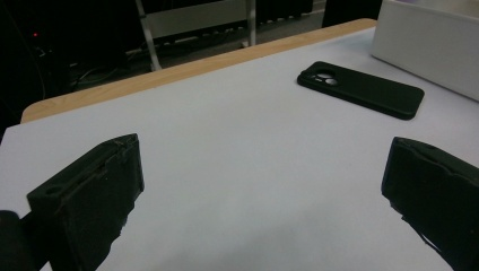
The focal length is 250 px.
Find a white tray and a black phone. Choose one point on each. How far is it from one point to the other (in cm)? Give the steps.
White tray: pixel (424, 43), depth ≈ 34.9 cm
Black phone: pixel (362, 88), depth ≈ 34.1 cm
Offset across the image ≈ 11.6 cm
Depth offset = 34.9 − 34.1 = 0.8 cm
Straight-line distance = √(offset across the image² + depth offset²) = √(11.6² + 0.8²) = 11.6 cm
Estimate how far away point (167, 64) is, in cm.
181.3
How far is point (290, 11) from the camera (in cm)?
239.5
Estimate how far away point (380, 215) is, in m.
0.209
